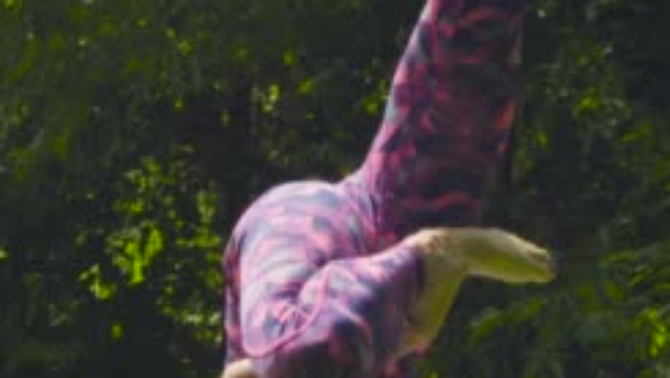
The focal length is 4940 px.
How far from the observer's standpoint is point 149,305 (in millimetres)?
26319

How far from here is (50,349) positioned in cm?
2497

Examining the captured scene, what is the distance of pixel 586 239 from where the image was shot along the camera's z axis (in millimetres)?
22199

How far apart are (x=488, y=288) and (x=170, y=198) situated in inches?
126

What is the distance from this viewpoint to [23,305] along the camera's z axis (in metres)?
25.7

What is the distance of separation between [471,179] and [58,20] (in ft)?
32.8

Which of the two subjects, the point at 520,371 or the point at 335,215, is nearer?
the point at 335,215

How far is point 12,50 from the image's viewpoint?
21.8 m

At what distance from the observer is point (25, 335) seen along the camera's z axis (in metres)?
25.6

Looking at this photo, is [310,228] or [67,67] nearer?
[310,228]

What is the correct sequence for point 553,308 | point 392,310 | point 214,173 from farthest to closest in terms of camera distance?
point 214,173
point 553,308
point 392,310

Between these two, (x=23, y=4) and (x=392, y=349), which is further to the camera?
(x=23, y=4)

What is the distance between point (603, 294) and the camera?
65.9ft

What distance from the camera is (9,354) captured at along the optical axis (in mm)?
24737

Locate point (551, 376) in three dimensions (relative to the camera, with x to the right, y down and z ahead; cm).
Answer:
(95, 82, 2165)

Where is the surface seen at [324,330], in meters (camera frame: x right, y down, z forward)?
(-0.02, 0.29, 10.06)

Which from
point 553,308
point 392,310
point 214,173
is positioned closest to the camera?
point 392,310

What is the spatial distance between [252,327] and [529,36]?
1247 centimetres

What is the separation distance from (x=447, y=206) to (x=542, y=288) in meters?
9.23

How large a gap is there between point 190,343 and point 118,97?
4.11m

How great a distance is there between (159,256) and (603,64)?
485cm

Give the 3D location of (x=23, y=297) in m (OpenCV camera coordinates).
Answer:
(-1.61, 0.56, 25.55)

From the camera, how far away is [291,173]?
24.3 meters
